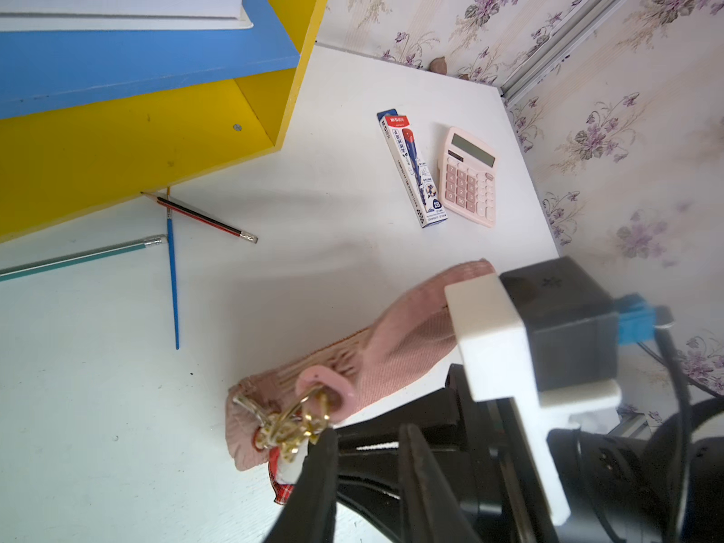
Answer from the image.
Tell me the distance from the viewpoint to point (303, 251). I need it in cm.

38.4 cm

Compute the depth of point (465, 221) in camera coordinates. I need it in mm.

525 mm

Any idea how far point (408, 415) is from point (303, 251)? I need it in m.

0.266 m

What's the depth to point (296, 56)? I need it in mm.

278 mm

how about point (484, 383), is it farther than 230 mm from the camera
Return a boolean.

false

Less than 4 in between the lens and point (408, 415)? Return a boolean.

false

